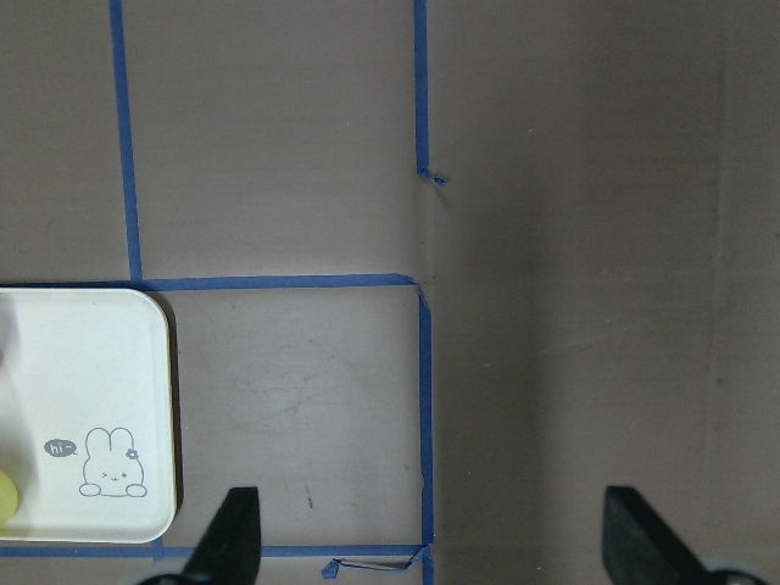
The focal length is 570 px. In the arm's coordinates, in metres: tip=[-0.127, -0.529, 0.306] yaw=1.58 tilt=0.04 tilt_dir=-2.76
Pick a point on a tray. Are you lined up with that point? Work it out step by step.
Tray: pixel (85, 358)
Spot straight below the gripper: (416, 334)
Offset right in the picture ~ -0.280 m
Offset up in the picture ~ -0.016 m
Picture right, in the arm's axes = (cos(yaw), sin(yaw)) = (cos(1.58), sin(1.58)) = (-0.009, 1.000)
Picture up, in the arm's axes = (-sin(yaw), cos(yaw)) = (-1.000, -0.009)
Move = offset right * picture right + offset up * picture up = -0.280 * (-0.009, 1.000) + (-0.016) * (-1.000, -0.009) = (0.019, -0.280) m
Goal = tip + move = (-0.127, -0.529) + (0.019, -0.280) = (-0.108, -0.809) m
Length of the move = sqrt(0.019**2 + (-0.280)**2) = 0.281 m
Lined up (within 0.02 m)? 0.281 >= 0.02, so no
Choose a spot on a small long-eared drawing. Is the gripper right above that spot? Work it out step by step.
Small long-eared drawing: pixel (112, 468)
Spot straight below the gripper: (416, 334)
Offset right in the picture ~ -0.265 m
Offset up in the picture ~ -0.114 m
Picture right, in the arm's axes = (cos(yaw), sin(yaw)) = (cos(1.58), sin(1.58)) = (-0.009, 1.000)
Picture up, in the arm's axes = (-sin(yaw), cos(yaw)) = (-1.000, -0.009)
Move = offset right * picture right + offset up * picture up = -0.265 * (-0.009, 1.000) + (-0.114) * (-1.000, -0.009) = (0.116, -0.264) m
Goal = tip + move = (-0.127, -0.529) + (0.116, -0.264) = (-0.011, -0.793) m
Length of the move = sqrt(0.116**2 + (-0.264)**2) = 0.288 m
Lined up (within 0.02 m)? 0.288 >= 0.02, so no
